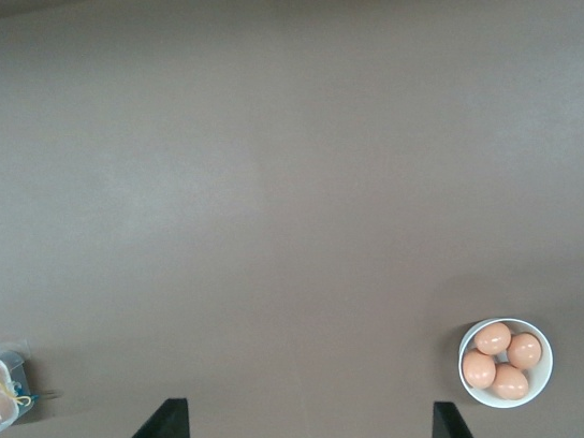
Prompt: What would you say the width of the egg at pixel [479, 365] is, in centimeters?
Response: 3.9 centimeters.

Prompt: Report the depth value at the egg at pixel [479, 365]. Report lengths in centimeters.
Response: 51.8 centimeters.

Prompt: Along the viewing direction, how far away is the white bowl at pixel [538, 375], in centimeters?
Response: 53.4 centimeters.

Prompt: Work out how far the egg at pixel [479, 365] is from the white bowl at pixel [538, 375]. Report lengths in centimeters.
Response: 8.5 centimeters.

